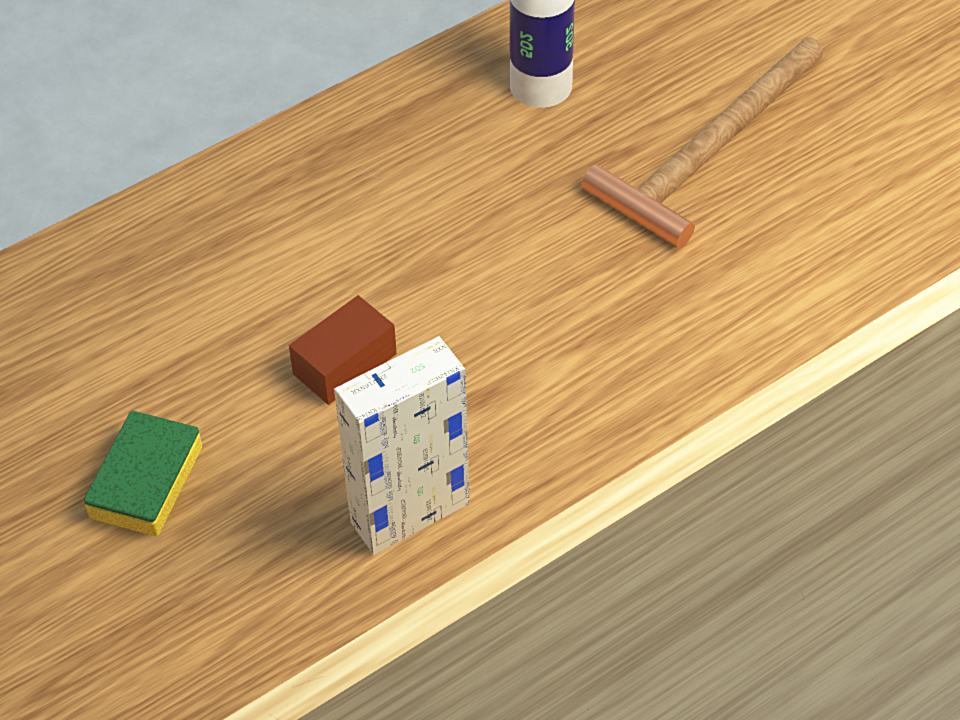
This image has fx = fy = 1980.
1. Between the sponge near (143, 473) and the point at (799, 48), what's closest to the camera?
The sponge near (143, 473).
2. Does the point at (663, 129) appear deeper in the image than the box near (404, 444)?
Yes.
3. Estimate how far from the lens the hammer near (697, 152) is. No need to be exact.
Around 6 ft.
